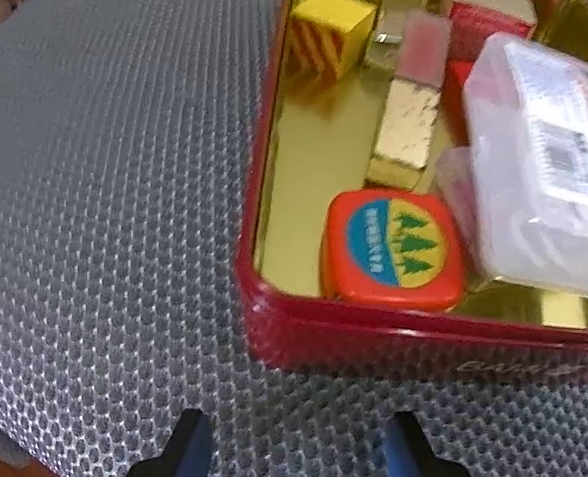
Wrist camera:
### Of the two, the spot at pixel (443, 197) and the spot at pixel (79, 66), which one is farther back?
the spot at pixel (79, 66)

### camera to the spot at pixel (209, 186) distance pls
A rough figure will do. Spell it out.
eighteen centimetres

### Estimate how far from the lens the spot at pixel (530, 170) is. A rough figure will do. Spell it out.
eleven centimetres

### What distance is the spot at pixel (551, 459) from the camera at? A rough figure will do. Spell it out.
thirteen centimetres

